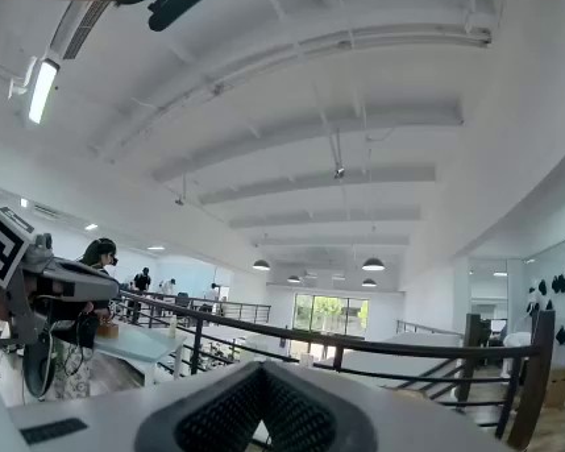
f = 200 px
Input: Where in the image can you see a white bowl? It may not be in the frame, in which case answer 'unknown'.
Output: unknown
